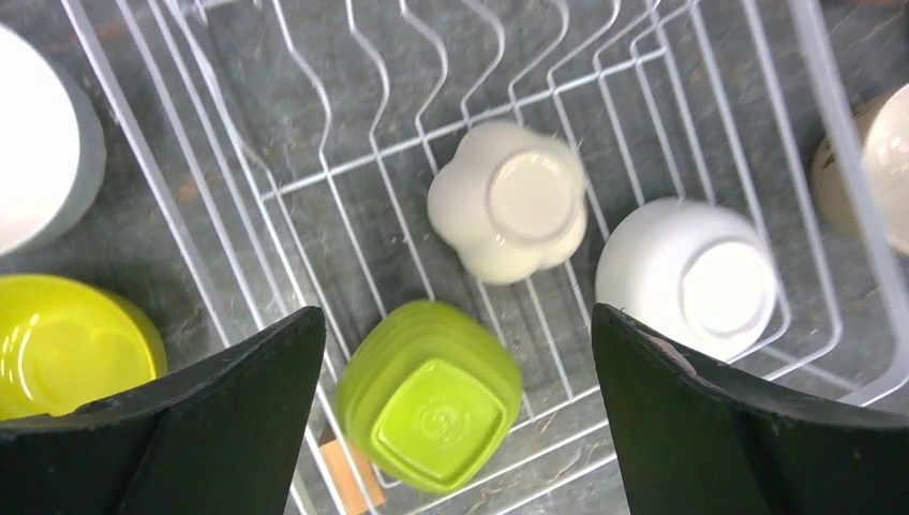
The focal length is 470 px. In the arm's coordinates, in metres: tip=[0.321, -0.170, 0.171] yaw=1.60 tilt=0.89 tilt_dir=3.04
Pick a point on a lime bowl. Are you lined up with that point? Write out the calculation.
Lime bowl: pixel (427, 394)
Going straight down, the gripper lands at: (420, 286)
Error right in the image ≈ -0.002 m
Error up in the image ≈ -0.051 m
Image right, in the arm's axes = (cos(yaw), sin(yaw)) = (cos(1.60), sin(1.60)) = (-0.029, 1.000)
Image up, in the arm's axes = (-sin(yaw), cos(yaw)) = (-1.000, -0.029)
Move = error right * image right + error up * image up = -0.002 * (-0.029, 1.000) + (-0.051) * (-1.000, -0.029) = (0.051, -0.001) m
Target = tip + move = (0.321, -0.170) + (0.051, -0.001) = (0.372, -0.171) m
Length of the move = sqrt(0.051^2 + (-0.001)^2) = 0.051 m
Lined up (within 0.02 m)? 0.051 >= 0.02, so no
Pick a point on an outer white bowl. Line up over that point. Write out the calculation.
Outer white bowl: pixel (506, 208)
Going straight down, the gripper lands at: (420, 286)
Error right in the image ≈ 0.040 m
Error up in the image ≈ 0.045 m
Image right, in the arm's axes = (cos(yaw), sin(yaw)) = (cos(1.60), sin(1.60)) = (-0.029, 1.000)
Image up, in the arm's axes = (-sin(yaw), cos(yaw)) = (-1.000, -0.029)
Move = error right * image right + error up * image up = 0.040 * (-0.029, 1.000) + 0.045 * (-1.000, -0.029) = (-0.046, 0.039) m
Target = tip + move = (0.321, -0.170) + (-0.046, 0.039) = (0.275, -0.131) m
Length of the move = sqrt((-0.046)^2 + 0.039^2) = 0.060 m
Lined up before the move (within 0.02 m)? 0.060 >= 0.02, so no
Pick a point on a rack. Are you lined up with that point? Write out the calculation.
Rack: pixel (298, 224)
Going straight down, the gripper lands at: (420, 286)
Error right in the image ≈ -0.077 m
Error up in the image ≈ 0.039 m
Image right, in the arm's axes = (cos(yaw), sin(yaw)) = (cos(1.60), sin(1.60)) = (-0.029, 1.000)
Image up, in the arm's axes = (-sin(yaw), cos(yaw)) = (-1.000, -0.029)
Move = error right * image right + error up * image up = -0.077 * (-0.029, 1.000) + 0.039 * (-1.000, -0.029) = (-0.037, -0.078) m
Target = tip + move = (0.321, -0.170) + (-0.037, -0.078) = (0.284, -0.248) m
Length of the move = sqrt((-0.037)^2 + (-0.078)^2) = 0.086 m
Lined up (within 0.02 m)? 0.086 >= 0.02, so no
